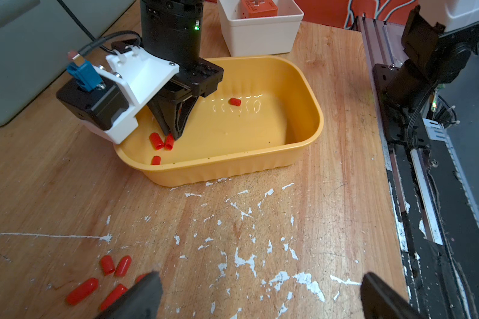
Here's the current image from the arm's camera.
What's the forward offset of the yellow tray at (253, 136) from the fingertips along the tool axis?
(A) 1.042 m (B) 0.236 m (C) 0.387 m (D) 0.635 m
(B)
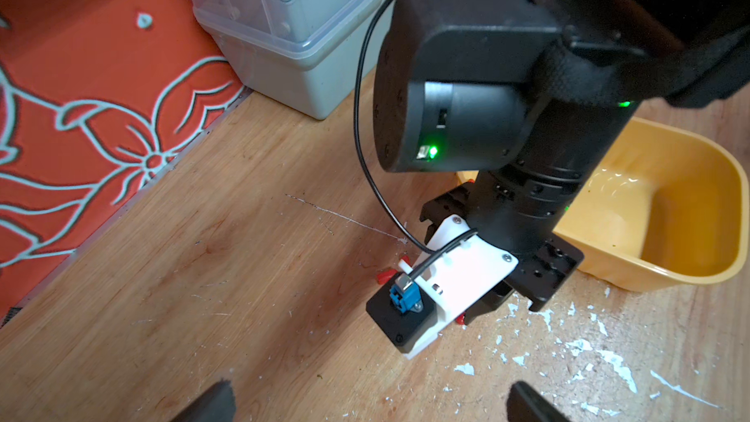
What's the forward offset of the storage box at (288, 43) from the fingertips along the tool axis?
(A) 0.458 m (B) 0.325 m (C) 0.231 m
(B)
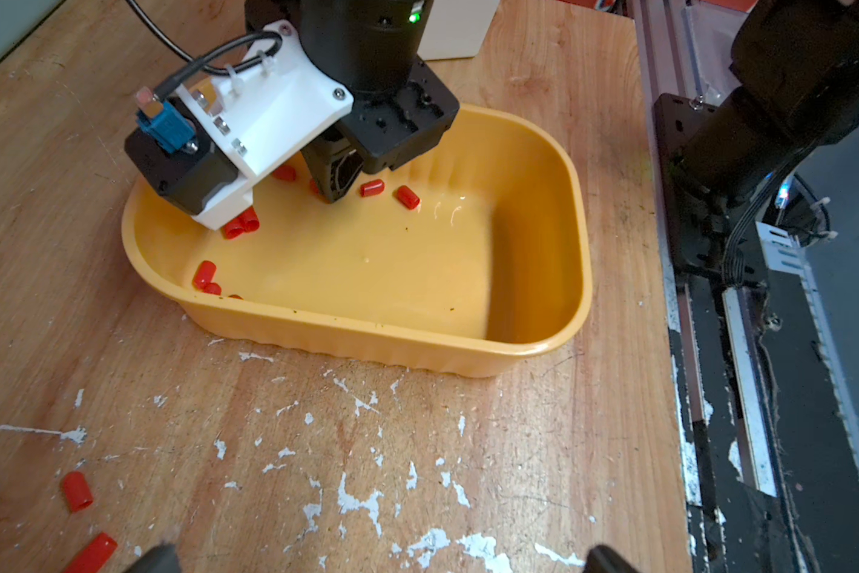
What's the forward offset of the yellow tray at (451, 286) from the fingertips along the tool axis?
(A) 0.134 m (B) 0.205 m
(B)
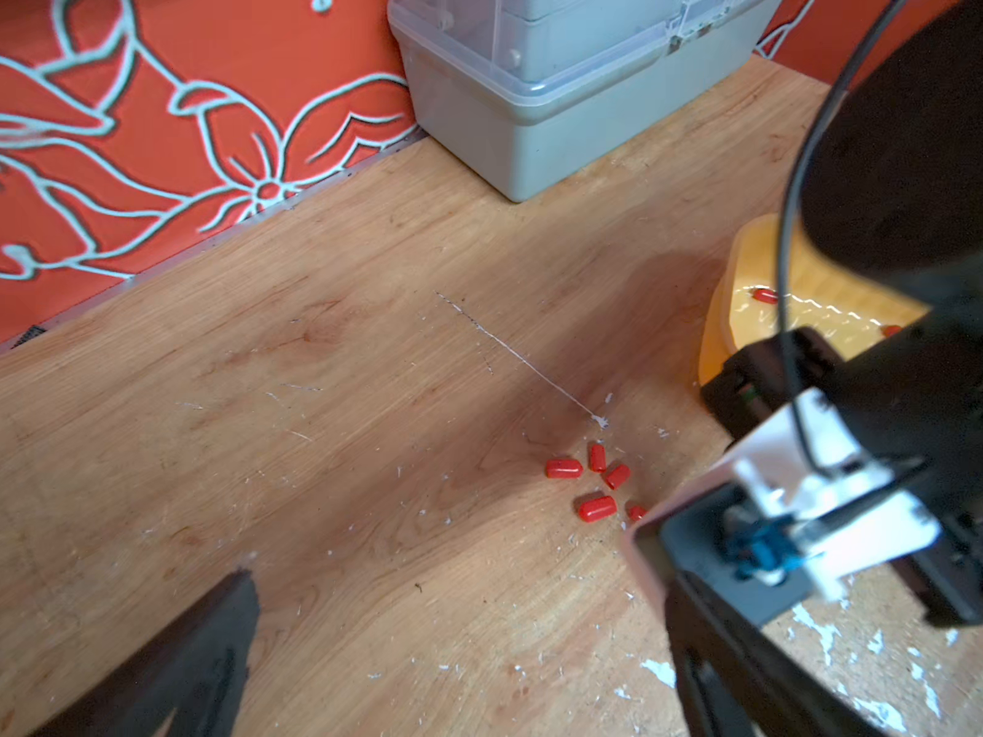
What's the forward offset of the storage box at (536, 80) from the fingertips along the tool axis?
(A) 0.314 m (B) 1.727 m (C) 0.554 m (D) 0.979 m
(A)
